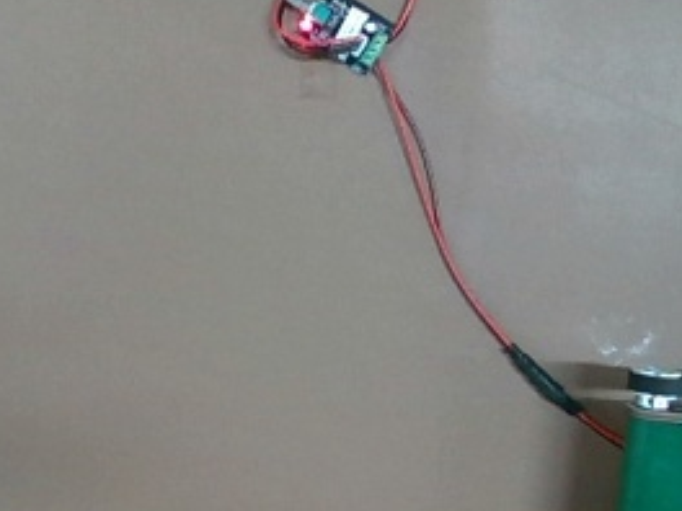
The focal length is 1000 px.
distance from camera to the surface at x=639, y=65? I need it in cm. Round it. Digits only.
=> 62
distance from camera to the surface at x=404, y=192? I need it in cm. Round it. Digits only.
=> 61
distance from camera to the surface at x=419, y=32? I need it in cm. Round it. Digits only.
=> 60
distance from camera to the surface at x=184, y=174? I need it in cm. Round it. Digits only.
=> 60
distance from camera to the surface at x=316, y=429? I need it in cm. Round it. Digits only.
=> 62
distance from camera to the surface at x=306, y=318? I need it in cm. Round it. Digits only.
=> 61
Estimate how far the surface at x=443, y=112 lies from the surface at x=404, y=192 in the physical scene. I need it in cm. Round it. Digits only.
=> 5
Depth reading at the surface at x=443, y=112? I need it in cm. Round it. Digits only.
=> 61
